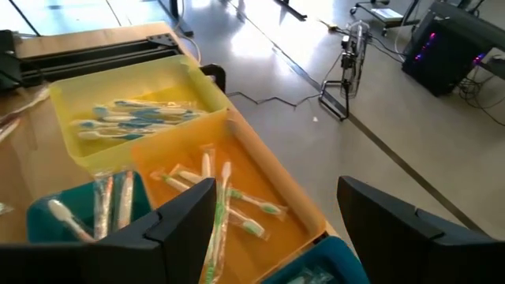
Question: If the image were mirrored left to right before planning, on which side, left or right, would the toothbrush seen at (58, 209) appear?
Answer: right

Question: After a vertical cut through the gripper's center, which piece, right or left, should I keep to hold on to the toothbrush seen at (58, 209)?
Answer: left

